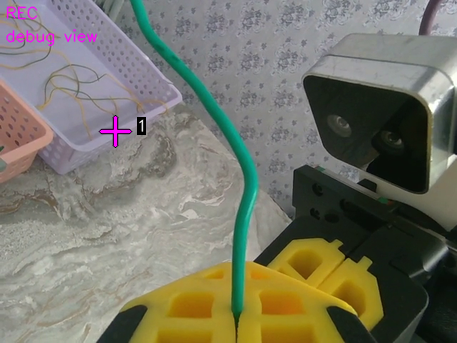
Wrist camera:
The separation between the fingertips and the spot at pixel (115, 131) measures 350 mm.
